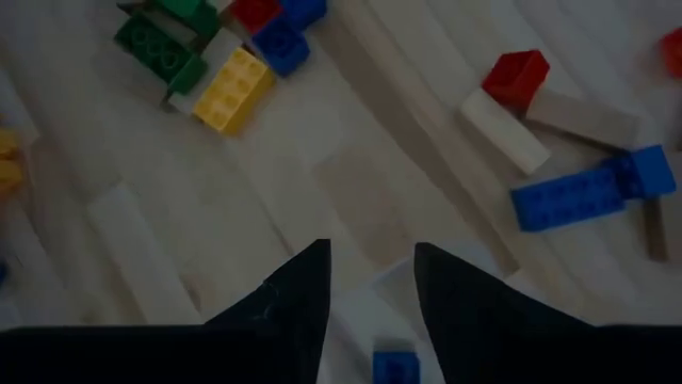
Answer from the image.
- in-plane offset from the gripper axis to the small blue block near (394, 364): Right: 1.0in / down: 5.8in
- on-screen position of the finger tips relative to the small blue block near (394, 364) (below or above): Above
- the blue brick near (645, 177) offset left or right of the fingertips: Right: 7.3in
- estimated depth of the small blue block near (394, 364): 9.9in
